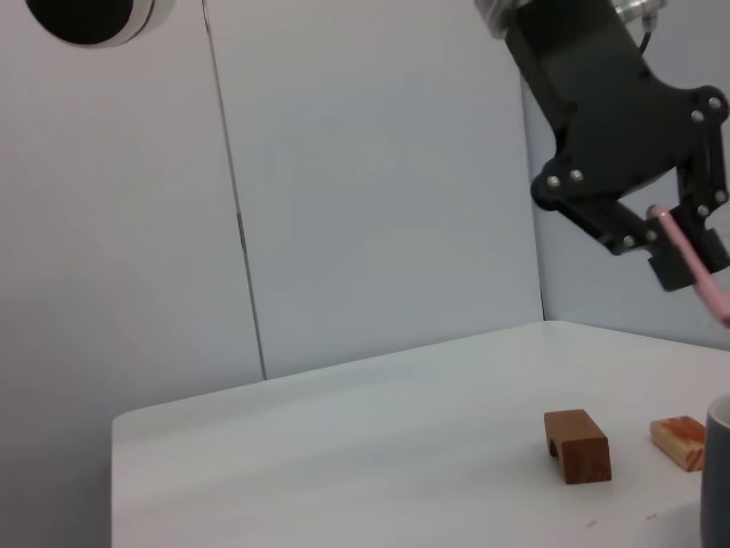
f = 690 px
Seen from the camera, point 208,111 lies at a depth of 32 in.
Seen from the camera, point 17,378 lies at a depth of 30 in.
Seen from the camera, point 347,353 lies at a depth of 35 in.
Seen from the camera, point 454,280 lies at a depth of 36 in.
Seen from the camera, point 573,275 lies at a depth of 36 in.
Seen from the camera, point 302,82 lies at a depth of 34 in.
